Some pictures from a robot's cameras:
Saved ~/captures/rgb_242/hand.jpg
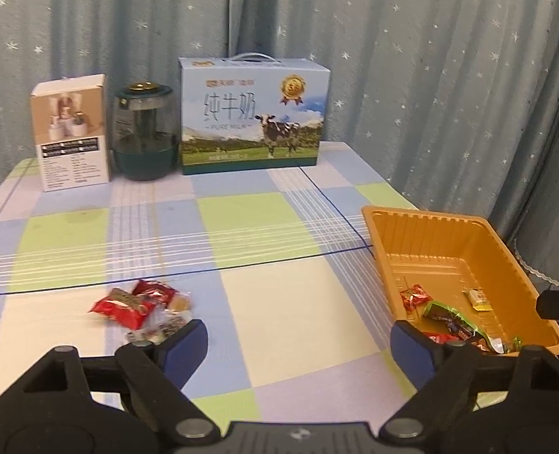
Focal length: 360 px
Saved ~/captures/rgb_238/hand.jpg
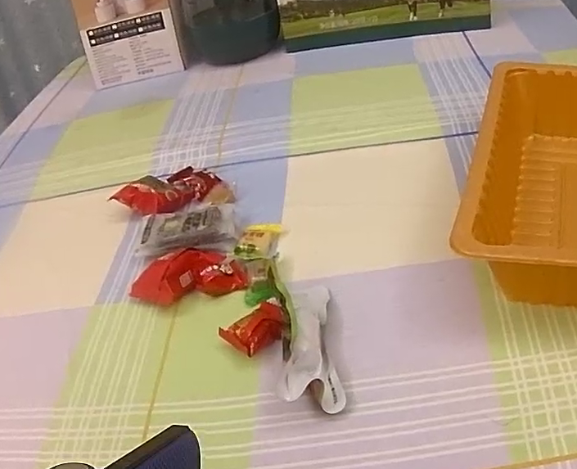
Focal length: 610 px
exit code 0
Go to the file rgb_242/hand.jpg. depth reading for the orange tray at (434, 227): 49.7 cm
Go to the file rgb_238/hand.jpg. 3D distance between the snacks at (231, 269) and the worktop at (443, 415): 19.4 cm
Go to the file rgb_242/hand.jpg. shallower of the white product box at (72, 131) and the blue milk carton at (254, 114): the white product box
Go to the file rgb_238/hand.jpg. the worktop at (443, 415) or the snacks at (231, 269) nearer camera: the worktop
